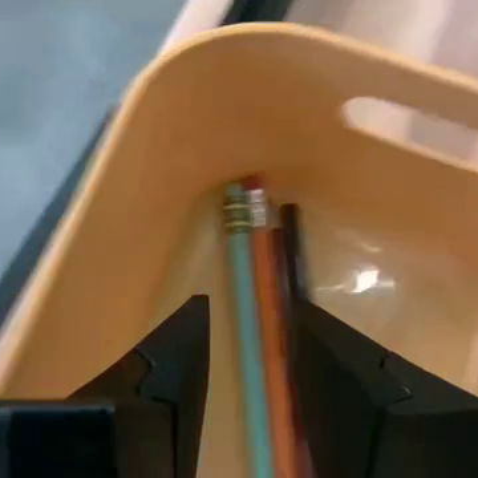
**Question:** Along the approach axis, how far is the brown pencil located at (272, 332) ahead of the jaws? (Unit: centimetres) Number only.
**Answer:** 3.6

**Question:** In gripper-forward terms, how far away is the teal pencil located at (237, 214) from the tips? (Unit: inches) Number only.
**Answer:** 2.3

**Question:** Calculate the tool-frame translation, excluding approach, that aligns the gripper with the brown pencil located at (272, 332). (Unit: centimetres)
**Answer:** right: 1.0, down: 2.7

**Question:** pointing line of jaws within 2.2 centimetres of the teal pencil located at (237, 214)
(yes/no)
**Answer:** yes

